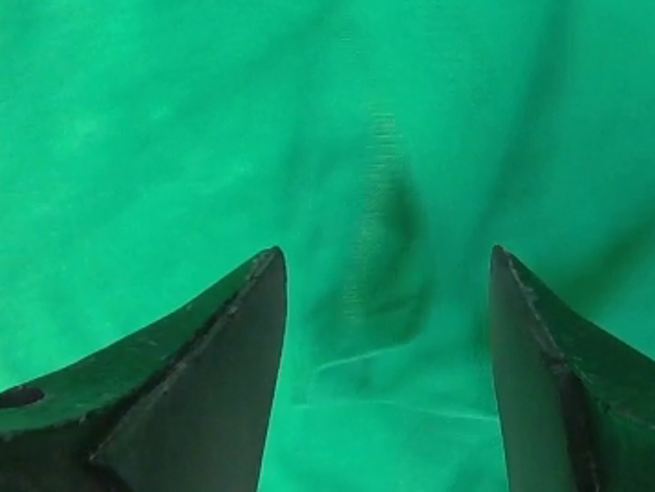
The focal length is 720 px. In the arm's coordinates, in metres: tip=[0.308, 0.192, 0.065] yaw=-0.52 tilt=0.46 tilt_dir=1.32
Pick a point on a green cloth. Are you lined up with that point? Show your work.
Green cloth: pixel (621, 11)
Going straight down, the gripper lands at: (416, 166)
Error right in the picture ≈ 0.049 m
Error up in the picture ≈ 0.043 m
Picture right, in the arm's axes = (cos(yaw), sin(yaw)) = (cos(-0.52), sin(-0.52)) = (0.868, -0.497)
Picture up, in the arm's axes = (-sin(yaw), cos(yaw)) = (0.497, 0.868)
Move = error right × picture right + error up × picture up = 0.049 × (0.868, -0.497) + 0.043 × (0.497, 0.868) = (0.064, 0.013) m
Target = tip + move = (0.308, 0.192) + (0.064, 0.013) = (0.372, 0.205) m
Distance to move = √(0.064² + 0.013²) = 0.065 m
Lined up (within 0.02 m)? 0.065 ≥ 0.02, so no
